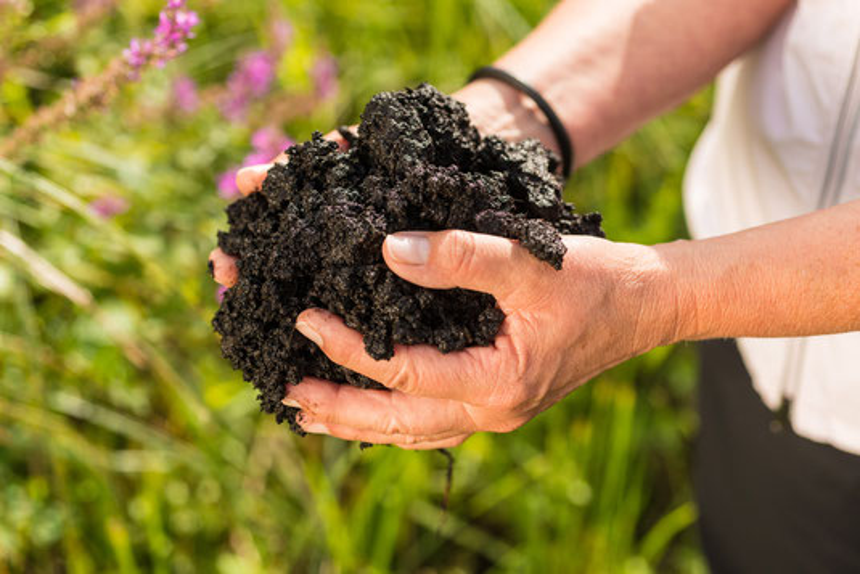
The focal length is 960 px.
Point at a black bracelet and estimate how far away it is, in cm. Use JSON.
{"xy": [542, 106], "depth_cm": 42.5}
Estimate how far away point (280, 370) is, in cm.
37.1
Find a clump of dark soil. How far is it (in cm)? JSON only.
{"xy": [354, 222], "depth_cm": 34.6}
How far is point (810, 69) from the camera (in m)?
0.41
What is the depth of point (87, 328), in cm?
49.9
